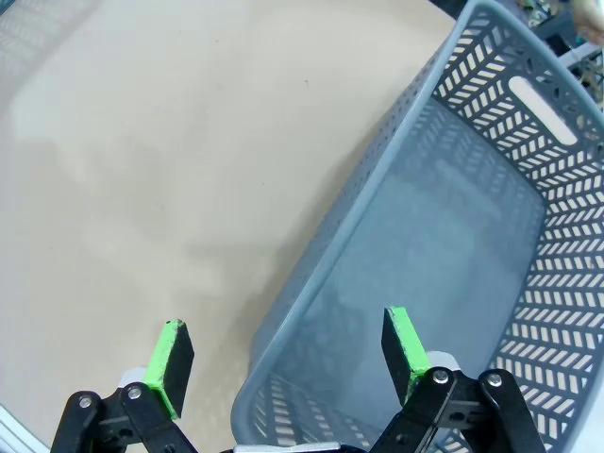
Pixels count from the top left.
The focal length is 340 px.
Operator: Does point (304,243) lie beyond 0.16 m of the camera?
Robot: yes
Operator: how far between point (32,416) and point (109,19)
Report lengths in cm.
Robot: 36.9 cm
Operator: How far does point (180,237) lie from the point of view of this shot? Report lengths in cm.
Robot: 24.0 cm
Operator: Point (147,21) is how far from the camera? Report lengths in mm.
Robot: 252 mm
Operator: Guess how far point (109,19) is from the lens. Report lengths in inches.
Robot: 9.7 in
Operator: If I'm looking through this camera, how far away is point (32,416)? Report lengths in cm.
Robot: 19.6 cm
